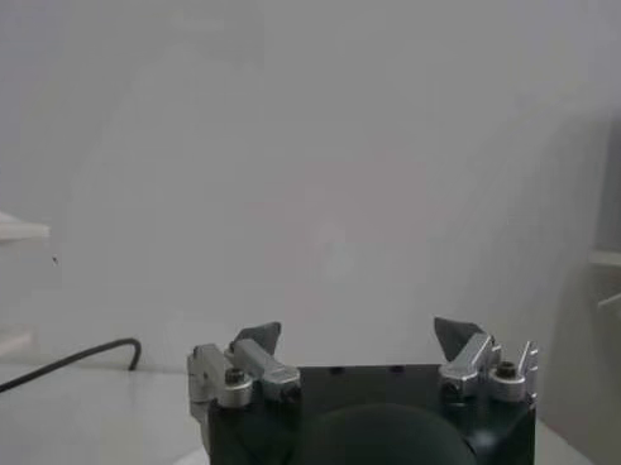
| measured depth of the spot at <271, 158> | 535 millimetres. |
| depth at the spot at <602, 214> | 575 millimetres. |
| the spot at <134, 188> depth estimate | 525 millimetres. |
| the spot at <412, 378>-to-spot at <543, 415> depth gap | 412 millimetres. |
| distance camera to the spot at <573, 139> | 570 millimetres. |
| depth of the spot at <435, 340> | 556 millimetres. |
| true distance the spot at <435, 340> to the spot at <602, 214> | 313 millimetres. |
